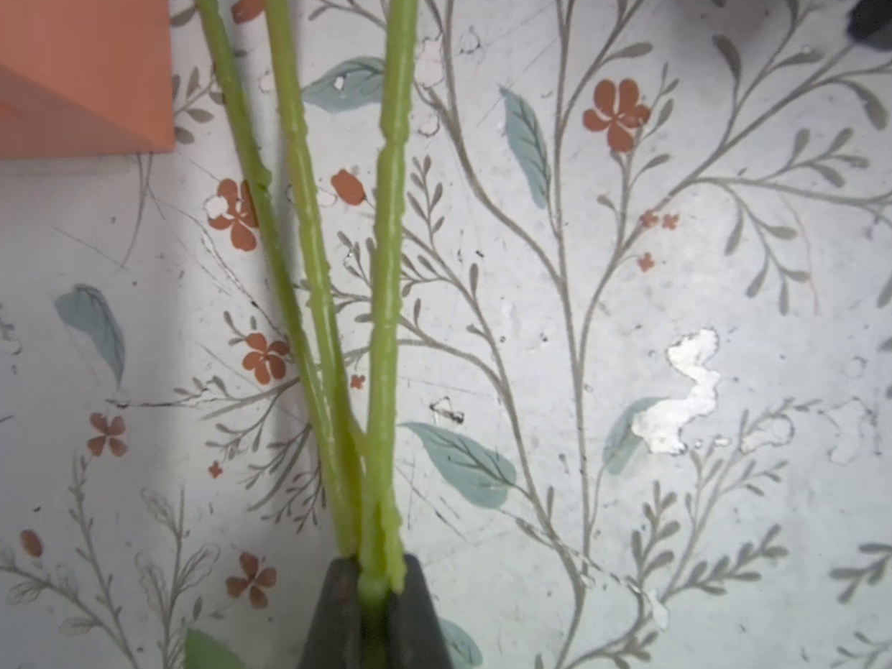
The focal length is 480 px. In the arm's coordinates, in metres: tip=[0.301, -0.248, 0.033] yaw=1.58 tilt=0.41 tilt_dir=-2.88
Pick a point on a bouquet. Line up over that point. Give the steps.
Bouquet: pixel (385, 255)
Spot straight below the gripper: (399, 506)
Offset right in the picture ≈ -0.003 m
Offset up in the picture ≈ 0.060 m
Picture right, in the arm's axes = (cos(yaw), sin(yaw)) = (cos(1.58), sin(1.58)) = (-0.009, 1.000)
Picture up, in the arm's axes = (-sin(yaw), cos(yaw)) = (-1.000, -0.009)
Move = offset right × picture right + offset up × picture up = -0.003 × (-0.009, 1.000) + 0.060 × (-1.000, -0.009) = (-0.060, -0.004) m
Target = tip + move = (0.301, -0.248) + (-0.060, -0.004) = (0.241, -0.252) m
Distance to move = √((-0.060)² + (-0.004)²) = 0.060 m
Lined up before the move (within 0.02 m)? 0.060 ≥ 0.02, so no
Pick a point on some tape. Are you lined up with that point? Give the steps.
Tape: pixel (42, 37)
Spot straight below the gripper: (399, 506)
Offset right in the picture ≈ -0.060 m
Offset up in the picture ≈ 0.097 m
Picture right, in the arm's axes = (cos(yaw), sin(yaw)) = (cos(1.58), sin(1.58)) = (-0.009, 1.000)
Picture up, in the arm's axes = (-sin(yaw), cos(yaw)) = (-1.000, -0.009)
Move = offset right × picture right + offset up × picture up = -0.060 × (-0.009, 1.000) + 0.097 × (-1.000, -0.009) = (-0.096, -0.061) m
Target = tip + move = (0.301, -0.248) + (-0.096, -0.061) = (0.205, -0.309) m
Distance to move = √((-0.096)² + (-0.061)²) = 0.114 m
Lined up (within 0.02 m)? 0.114 ≥ 0.02, so no
